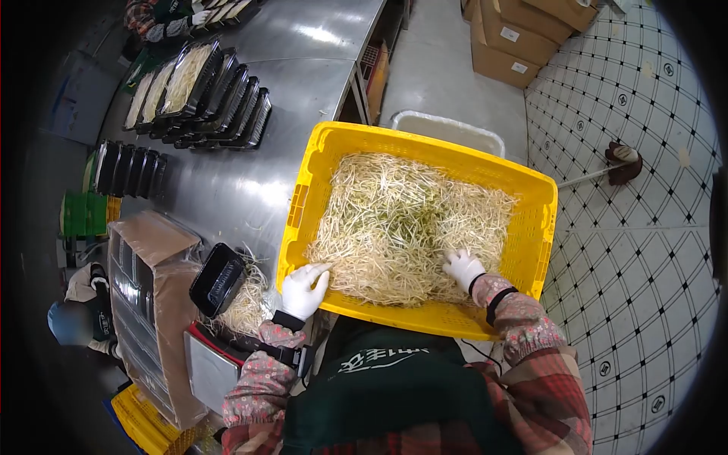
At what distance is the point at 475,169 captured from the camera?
51.7cm

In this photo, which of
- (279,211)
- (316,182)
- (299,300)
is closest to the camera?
(299,300)

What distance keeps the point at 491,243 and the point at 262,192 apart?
2.131 feet

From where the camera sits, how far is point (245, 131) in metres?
0.503

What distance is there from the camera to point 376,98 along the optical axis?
1.028 meters

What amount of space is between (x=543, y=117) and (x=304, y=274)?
63.19 inches

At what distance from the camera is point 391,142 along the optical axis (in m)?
0.499

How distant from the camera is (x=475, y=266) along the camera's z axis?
537 mm

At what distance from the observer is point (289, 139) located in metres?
0.566

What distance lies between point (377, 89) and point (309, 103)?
58.9 cm

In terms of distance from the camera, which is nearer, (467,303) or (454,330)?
(454,330)

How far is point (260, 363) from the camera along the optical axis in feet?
1.096

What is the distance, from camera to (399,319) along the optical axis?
0.456m

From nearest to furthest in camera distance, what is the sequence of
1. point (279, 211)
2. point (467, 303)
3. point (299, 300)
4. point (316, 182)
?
point (299, 300)
point (316, 182)
point (279, 211)
point (467, 303)

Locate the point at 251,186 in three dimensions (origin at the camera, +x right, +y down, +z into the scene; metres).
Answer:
(-0.331, -0.106, 0.569)

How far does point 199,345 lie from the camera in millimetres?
453

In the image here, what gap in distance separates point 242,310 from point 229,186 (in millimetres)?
350

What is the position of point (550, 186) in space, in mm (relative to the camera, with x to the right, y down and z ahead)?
(416, -90, 426)

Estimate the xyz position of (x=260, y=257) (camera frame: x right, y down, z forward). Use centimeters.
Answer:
(-29.1, 8.5, 55.4)

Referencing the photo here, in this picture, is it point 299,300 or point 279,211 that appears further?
point 279,211

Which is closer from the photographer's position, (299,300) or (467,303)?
(299,300)

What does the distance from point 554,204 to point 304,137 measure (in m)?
0.647

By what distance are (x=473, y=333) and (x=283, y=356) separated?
1.261ft
